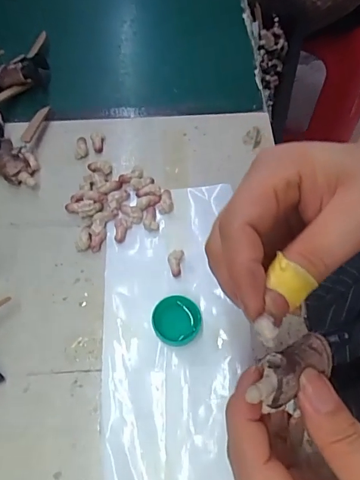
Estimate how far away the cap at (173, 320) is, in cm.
28.0
